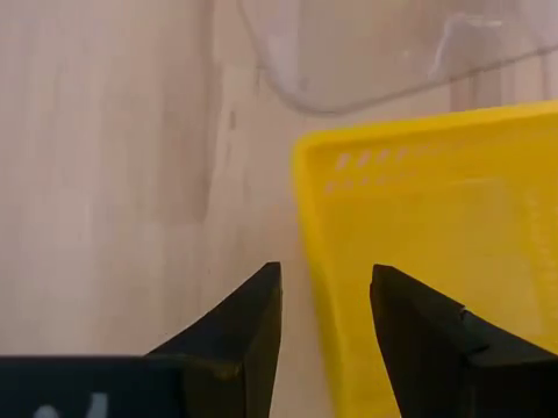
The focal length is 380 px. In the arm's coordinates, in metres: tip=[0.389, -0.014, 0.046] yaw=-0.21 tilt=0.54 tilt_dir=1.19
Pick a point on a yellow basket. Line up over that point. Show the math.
Yellow basket: pixel (505, 201)
Where the gripper would land: (306, 276)
Error right in the image ≈ 0.092 m
Error up in the image ≈ 0.035 m
Image right, in the arm's axes = (cos(yaw), sin(yaw)) = (cos(-0.21), sin(-0.21)) = (0.978, -0.208)
Image up, in the arm's axes = (-sin(yaw), cos(yaw)) = (0.208, 0.978)
Move = error right × image right + error up × image up = 0.092 × (0.978, -0.208) + 0.035 × (0.208, 0.978) = (0.097, 0.015) m
Goal = tip + move = (0.389, -0.014) + (0.097, 0.015) = (0.486, 0.001) m
Distance to move = √(0.097² + 0.015²) = 0.098 m
Lined up before moving (within 0.02 m)? 0.098 ≥ 0.02, so no
